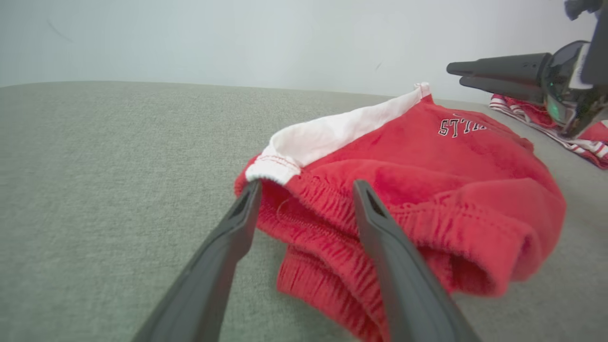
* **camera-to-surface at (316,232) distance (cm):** 10.1
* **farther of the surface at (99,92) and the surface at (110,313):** surface at (99,92)
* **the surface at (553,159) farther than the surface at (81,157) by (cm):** 10.8
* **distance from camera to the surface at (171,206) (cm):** 13.3
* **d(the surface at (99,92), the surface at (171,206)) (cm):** 19.6
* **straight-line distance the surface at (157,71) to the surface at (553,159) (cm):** 58.2
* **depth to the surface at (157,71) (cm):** 38.7
